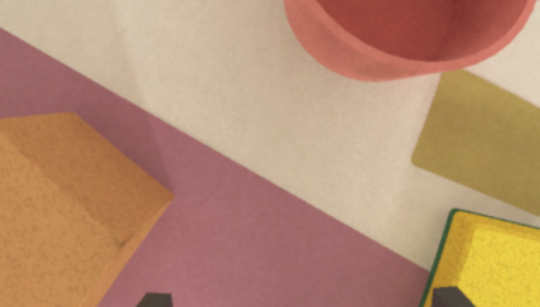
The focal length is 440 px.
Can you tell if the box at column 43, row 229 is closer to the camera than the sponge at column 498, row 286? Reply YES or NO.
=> YES
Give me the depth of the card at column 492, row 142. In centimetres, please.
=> Around 20 centimetres
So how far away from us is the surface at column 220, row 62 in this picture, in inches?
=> Around 8 inches
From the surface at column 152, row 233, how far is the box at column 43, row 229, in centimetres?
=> Around 8 centimetres
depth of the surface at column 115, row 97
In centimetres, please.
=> Around 21 centimetres
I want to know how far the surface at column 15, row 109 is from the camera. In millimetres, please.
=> Around 209 millimetres
